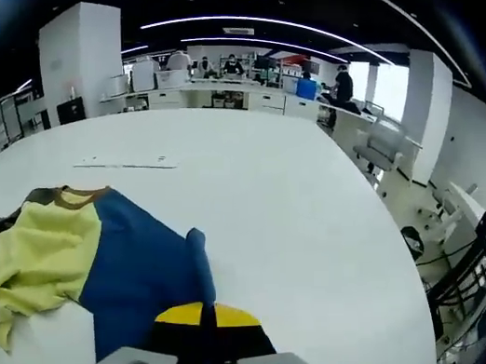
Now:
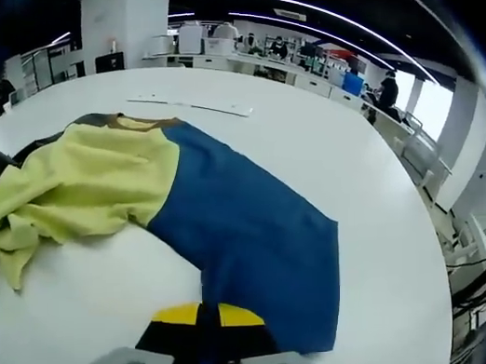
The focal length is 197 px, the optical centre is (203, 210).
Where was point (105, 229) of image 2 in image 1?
[52, 305]
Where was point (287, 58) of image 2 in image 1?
[243, 75]
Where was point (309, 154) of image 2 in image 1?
[233, 197]
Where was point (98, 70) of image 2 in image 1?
[60, 119]
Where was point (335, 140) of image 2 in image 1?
[270, 167]
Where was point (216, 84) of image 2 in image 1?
[155, 130]
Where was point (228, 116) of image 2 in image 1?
[156, 172]
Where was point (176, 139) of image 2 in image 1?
[104, 211]
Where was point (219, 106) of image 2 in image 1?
[150, 161]
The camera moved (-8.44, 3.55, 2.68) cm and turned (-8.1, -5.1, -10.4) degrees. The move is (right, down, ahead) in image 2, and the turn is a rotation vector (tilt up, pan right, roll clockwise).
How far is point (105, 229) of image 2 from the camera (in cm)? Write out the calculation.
Match in image 1: (52, 305)
Lens distortion: too large to triangulate
Depth by eye ≈ 14.8 cm
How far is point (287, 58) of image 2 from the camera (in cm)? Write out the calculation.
Match in image 1: (243, 75)
Lens distortion: too large to triangulate
Depth by eye ≈ 344.5 cm
